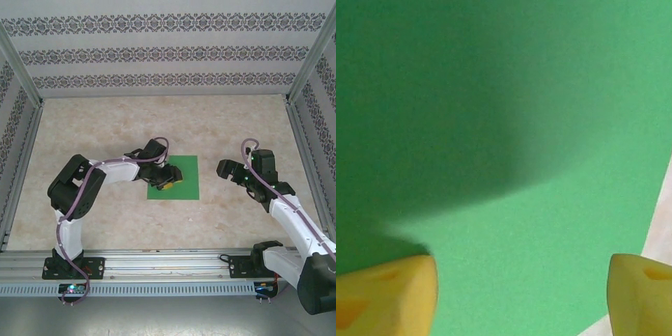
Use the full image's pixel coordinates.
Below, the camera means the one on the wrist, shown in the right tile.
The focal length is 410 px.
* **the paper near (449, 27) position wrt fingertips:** left by 1.2 centimeters, up by 5.5 centimeters, forward by 0.4 centimeters
